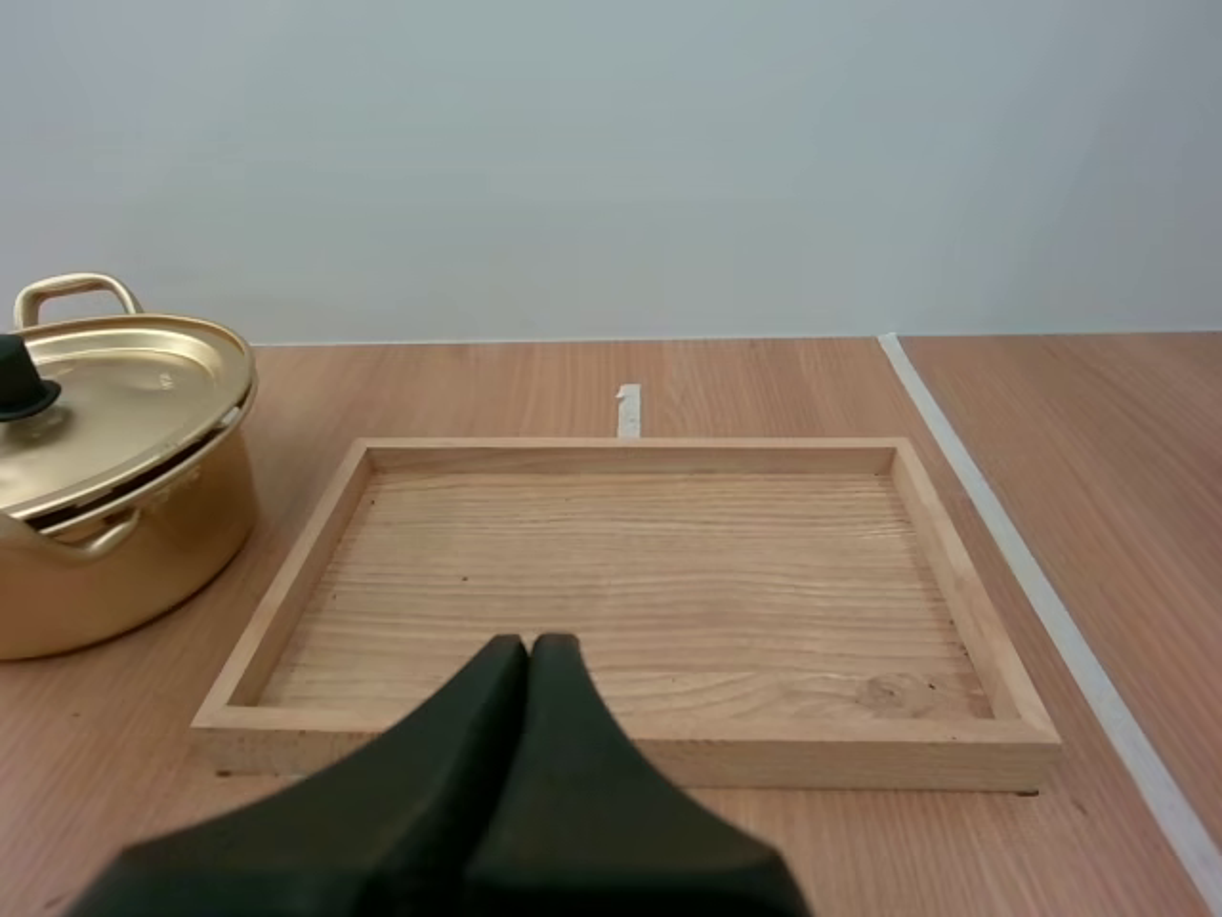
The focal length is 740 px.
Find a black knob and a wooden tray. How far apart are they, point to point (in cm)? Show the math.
Black knob: at (27, 392), depth ~ 27.9 cm
Wooden tray: at (778, 610), depth ~ 27.7 cm
Difference across the image ~ 29.6 cm
Depth difference = 27.9 - 27.7 = 0.2 cm
Total distance = sqrt(difference across the image**2 + depth difference**2) = sqrt(29.6**2 + 0.2**2) = 29.6 cm
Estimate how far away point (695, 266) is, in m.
0.45
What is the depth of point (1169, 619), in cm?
27.7
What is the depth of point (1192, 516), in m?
0.32
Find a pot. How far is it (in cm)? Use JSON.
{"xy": [125, 467], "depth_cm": 25.1}
